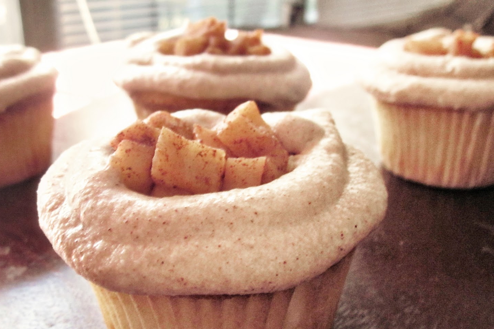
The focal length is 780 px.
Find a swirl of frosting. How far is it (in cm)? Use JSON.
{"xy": [216, 222], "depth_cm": 17.5}
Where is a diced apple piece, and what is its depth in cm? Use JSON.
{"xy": [252, 139], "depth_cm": 19.7}
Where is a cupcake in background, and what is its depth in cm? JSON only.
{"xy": [210, 70], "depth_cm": 29.0}
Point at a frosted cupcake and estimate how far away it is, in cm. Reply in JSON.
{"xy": [216, 238], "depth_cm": 17.4}
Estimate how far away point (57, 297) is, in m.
0.229
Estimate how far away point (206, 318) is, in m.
0.181
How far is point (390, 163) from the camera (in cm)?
30.6
